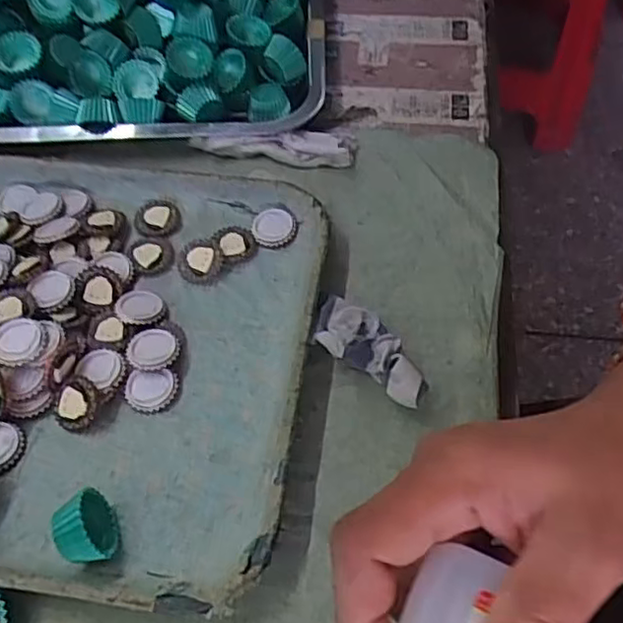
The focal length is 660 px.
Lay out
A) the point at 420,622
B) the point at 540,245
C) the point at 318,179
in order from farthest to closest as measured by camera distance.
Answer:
the point at 540,245, the point at 318,179, the point at 420,622

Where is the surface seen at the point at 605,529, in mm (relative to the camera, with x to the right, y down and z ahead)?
(93, 69, 210)

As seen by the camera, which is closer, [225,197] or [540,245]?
[225,197]

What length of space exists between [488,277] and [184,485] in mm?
215

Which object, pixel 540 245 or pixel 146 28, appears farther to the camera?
pixel 540 245

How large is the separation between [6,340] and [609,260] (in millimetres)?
1312

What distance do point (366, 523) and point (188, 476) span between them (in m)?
0.140

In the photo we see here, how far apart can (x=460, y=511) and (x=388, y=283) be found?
20.7 cm

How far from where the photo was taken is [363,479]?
13.04 inches

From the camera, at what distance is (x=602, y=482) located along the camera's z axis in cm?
21.4

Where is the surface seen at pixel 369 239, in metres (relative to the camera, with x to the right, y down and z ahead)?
(0.037, -0.046, 0.420)

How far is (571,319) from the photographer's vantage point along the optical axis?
4.230ft

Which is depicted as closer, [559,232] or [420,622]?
[420,622]

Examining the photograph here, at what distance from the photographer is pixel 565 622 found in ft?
0.642

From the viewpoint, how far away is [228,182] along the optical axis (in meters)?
0.425

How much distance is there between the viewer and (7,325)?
1.156 ft

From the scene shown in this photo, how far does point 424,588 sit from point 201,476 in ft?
0.474

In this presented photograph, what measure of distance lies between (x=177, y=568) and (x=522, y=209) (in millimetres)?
1323

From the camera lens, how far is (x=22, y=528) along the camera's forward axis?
1.036 feet

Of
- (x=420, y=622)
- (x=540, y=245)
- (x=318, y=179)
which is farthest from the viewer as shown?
(x=540, y=245)

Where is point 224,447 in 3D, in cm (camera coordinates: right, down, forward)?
(-4.5, 6.9, 33.7)

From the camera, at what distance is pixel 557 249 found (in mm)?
1391

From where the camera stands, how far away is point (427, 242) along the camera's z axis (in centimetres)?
42.1
